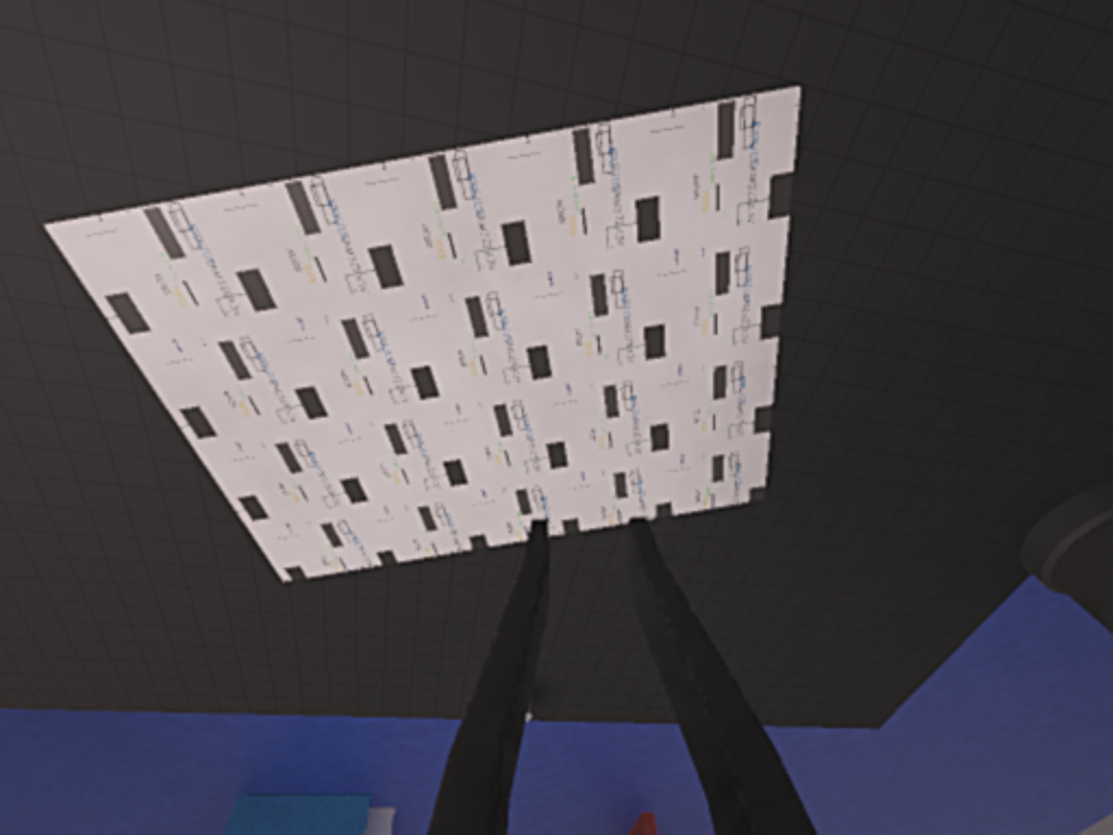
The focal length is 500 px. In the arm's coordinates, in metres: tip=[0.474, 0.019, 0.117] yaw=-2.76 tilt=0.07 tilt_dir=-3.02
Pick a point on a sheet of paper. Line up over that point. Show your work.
Sheet of paper: pixel (470, 333)
Where the gripper would land: (557, 373)
Error right in the picture ≈ -0.041 m
Error up in the picture ≈ 0.022 m
Picture right, in the arm's axes = (cos(yaw), sin(yaw)) = (cos(-2.76), sin(-2.76)) = (-0.928, -0.372)
Picture up, in the arm's axes = (-sin(yaw), cos(yaw)) = (0.372, -0.928)
Move = error right × picture right + error up × picture up = -0.041 × (-0.928, -0.372) + 0.022 × (0.372, -0.928) = (0.046, -0.005) m
Target = tip + move = (0.474, 0.019) + (0.046, -0.005) = (0.520, 0.014) m
Distance to move = √(0.046² + (-0.005)²) = 0.046 m
Lined up before moving (within 0.02 m)? 0.046 ≥ 0.02, so no
